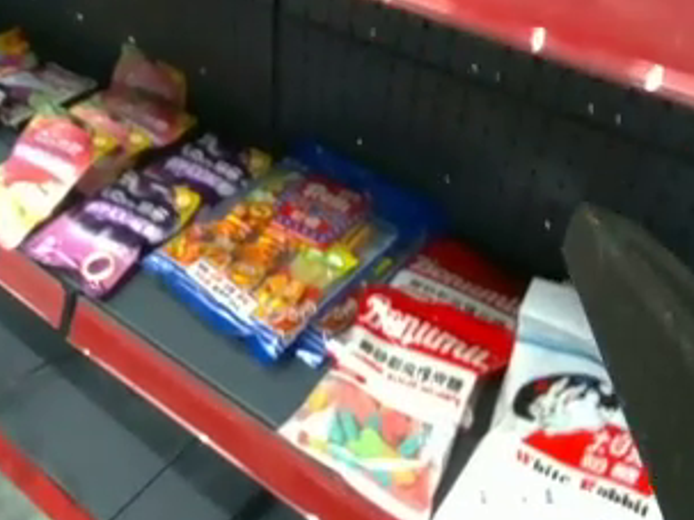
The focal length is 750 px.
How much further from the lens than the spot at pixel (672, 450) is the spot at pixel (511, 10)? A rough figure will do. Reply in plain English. 14 centimetres farther.
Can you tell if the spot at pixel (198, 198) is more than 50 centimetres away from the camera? Yep
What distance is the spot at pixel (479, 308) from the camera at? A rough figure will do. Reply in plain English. It's 66 centimetres away.
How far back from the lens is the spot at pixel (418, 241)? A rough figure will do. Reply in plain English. Roughly 72 centimetres.
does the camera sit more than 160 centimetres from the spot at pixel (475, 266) Nope
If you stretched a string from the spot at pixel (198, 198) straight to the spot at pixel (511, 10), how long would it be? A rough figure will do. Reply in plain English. The distance is about 52 centimetres.
